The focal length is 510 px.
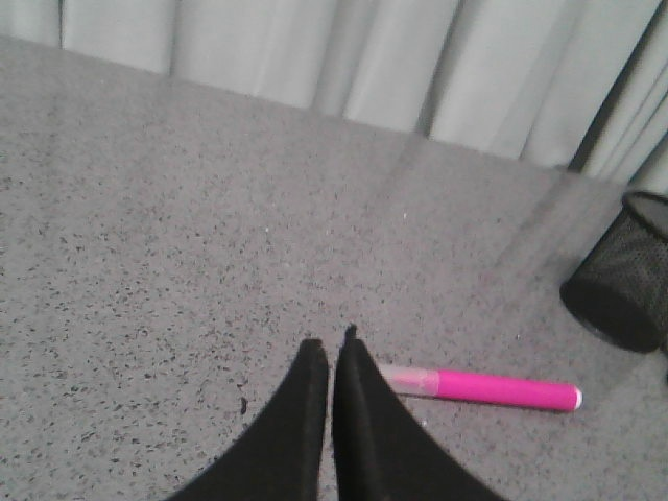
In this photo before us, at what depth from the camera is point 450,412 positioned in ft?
0.958

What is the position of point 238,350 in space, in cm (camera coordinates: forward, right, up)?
(28.3, -5.3, -6.6)

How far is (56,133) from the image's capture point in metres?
0.401

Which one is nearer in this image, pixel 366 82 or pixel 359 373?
pixel 359 373

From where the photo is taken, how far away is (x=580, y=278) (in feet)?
1.353

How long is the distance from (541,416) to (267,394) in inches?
6.52

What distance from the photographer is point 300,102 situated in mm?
593

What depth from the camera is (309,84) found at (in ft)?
1.910

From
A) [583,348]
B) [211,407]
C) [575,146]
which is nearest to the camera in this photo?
[211,407]

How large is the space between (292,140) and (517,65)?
28.0 cm

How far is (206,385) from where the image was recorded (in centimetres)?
25.9

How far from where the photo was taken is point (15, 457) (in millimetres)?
207

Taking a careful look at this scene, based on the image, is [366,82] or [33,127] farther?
[366,82]

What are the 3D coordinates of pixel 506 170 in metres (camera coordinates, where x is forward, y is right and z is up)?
(0.617, 0.206, 0.071)

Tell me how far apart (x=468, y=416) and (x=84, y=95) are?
409mm

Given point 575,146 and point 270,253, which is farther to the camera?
point 575,146

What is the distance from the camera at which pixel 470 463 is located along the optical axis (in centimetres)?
26.8

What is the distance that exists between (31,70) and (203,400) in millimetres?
378

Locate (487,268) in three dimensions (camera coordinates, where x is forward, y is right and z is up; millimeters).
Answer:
(426, 127, -32)

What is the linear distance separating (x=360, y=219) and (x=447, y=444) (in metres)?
0.201

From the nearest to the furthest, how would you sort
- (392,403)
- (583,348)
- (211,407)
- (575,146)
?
(392,403), (211,407), (583,348), (575,146)

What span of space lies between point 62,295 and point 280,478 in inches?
10.04

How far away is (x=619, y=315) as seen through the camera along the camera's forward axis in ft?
1.257
